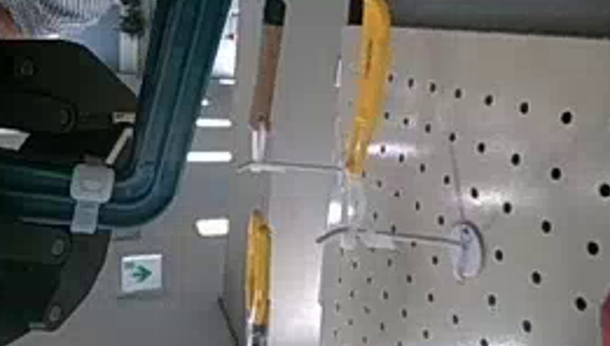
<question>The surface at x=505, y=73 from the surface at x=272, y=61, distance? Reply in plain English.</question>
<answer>About 200 mm apart.</answer>
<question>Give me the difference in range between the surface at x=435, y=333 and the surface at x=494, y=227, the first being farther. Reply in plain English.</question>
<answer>Just about 58 mm.</answer>
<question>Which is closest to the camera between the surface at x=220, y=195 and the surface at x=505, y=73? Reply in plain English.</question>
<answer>It looks like the surface at x=505, y=73 is nearer.</answer>
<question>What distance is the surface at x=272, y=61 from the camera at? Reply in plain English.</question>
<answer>415 mm, roughly.</answer>
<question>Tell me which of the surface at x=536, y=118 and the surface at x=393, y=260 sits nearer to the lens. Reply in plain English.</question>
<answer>The surface at x=536, y=118 is closer.</answer>
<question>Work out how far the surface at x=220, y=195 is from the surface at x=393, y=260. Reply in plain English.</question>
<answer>My estimate is 2878 mm.</answer>
